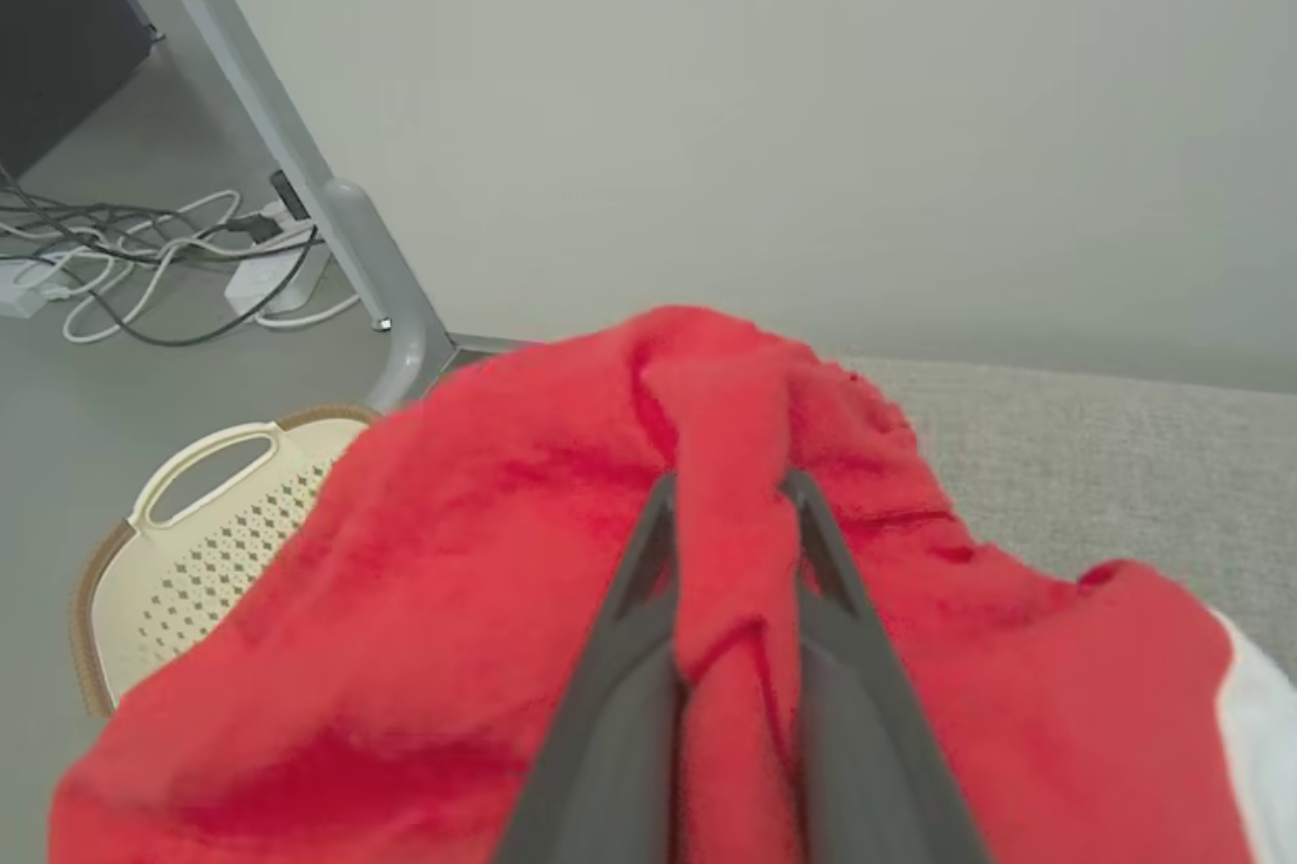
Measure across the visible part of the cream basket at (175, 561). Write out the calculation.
True size ≈ 23.1 cm
Opposite edges: (78, 683), (295, 414)
Size in the image = √((295 − 78)² + (683 − 414)²) = 346 px
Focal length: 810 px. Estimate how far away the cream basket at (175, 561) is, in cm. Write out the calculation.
Depth = focal length × true size ÷ size in the image = 810 × 23.1 ÷ 346 = 54.1 cm
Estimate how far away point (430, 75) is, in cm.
55.5
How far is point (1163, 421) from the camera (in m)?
0.233
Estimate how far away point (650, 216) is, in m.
0.595
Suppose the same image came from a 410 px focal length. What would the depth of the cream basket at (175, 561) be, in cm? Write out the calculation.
Depth = focal length × true size ÷ size in the image = 410 × 23.1 ÷ 346 = 27.4 cm
